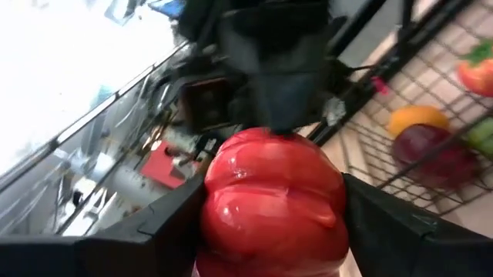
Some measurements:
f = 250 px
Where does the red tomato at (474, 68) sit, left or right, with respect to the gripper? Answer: Right
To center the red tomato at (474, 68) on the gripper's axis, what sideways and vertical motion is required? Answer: 0.264 metres right; 0.036 metres up
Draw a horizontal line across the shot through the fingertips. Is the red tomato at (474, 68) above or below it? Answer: Above
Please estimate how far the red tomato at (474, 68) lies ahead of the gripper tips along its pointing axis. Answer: 0.216 metres
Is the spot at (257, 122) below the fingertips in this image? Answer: No
